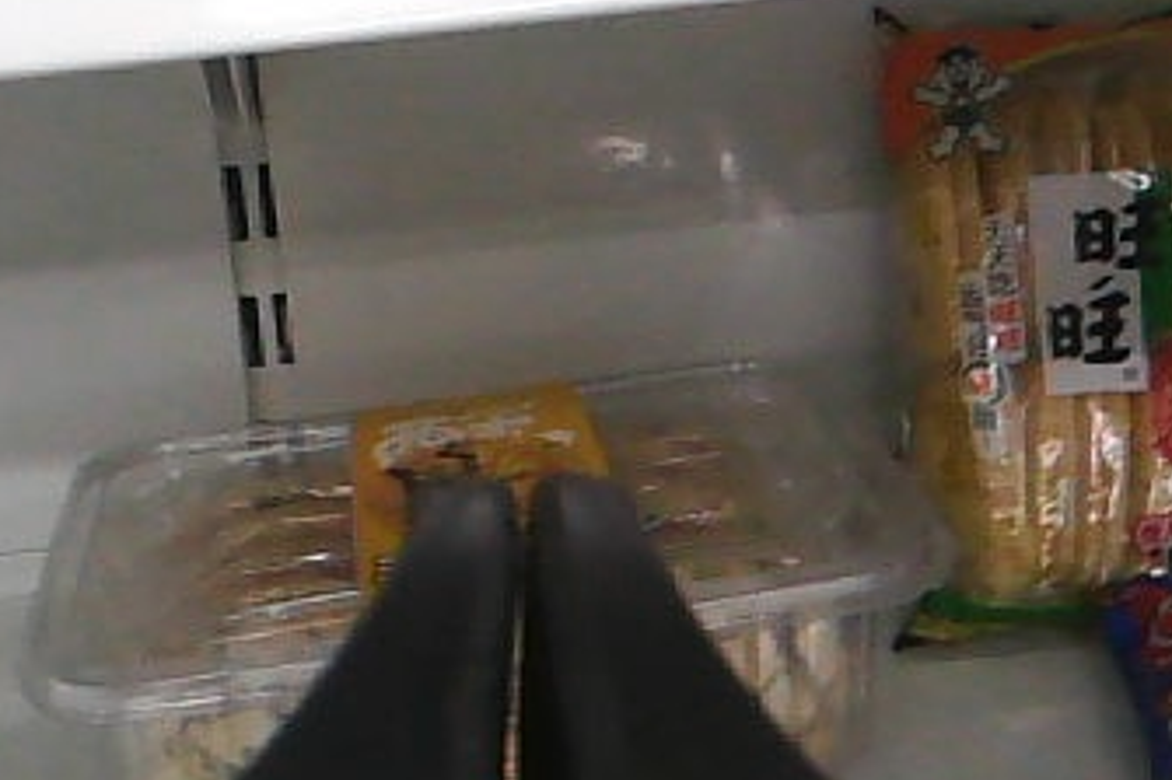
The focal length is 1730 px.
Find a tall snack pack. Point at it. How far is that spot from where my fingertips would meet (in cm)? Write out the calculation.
Where the fingertips would meet: pixel (523, 606), depth ≈ 12.0 cm
Tall snack pack: pixel (1096, 403), depth ≈ 56.1 cm
Forward = object depth - fingertip depth = 56.1 - 12.0 = 44.1 cm
Right of the fingertips ≈ 18.6 cm
Down from the fingertips ≈ 4.4 cm
Distance = sqrt(forward^2 + right^2 + down^2) = sqrt(44.1^2 + 18.6^2 + 4.4^2) = 48.1 cm
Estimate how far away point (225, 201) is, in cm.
62.4
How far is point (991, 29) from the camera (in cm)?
58.7
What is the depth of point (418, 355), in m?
0.64
